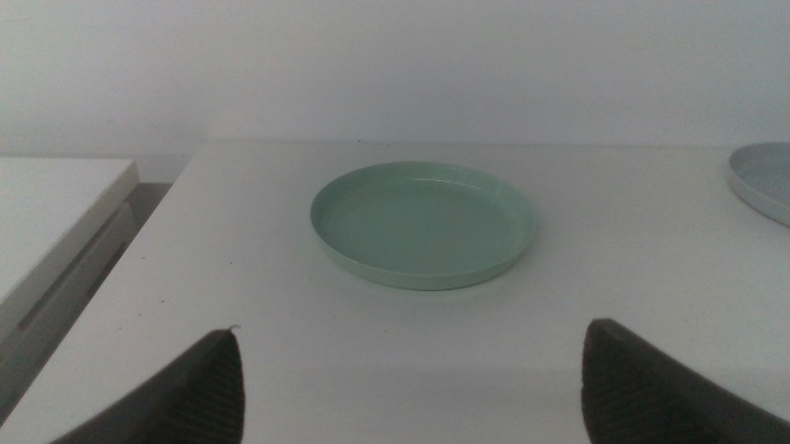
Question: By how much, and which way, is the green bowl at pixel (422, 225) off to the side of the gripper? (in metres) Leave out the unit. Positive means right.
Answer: 0.021

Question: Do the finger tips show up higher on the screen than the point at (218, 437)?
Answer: yes

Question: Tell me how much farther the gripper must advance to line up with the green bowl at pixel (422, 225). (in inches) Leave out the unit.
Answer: 13.6

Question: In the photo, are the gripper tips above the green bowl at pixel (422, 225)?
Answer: no

